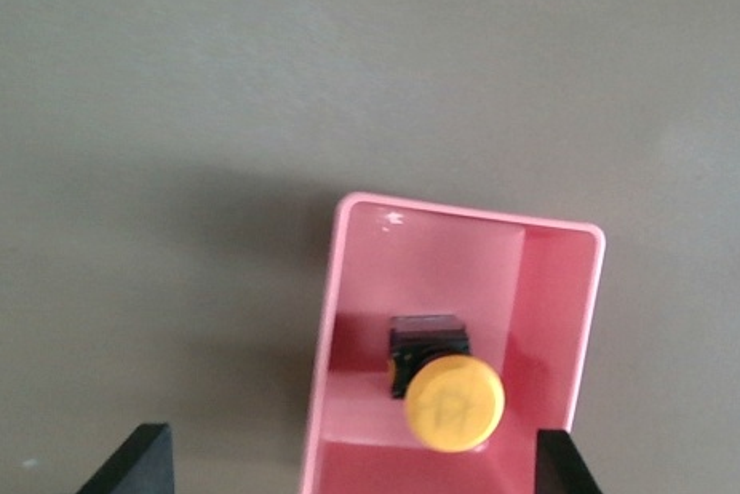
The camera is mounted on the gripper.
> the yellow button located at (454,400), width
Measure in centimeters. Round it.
4 centimetres
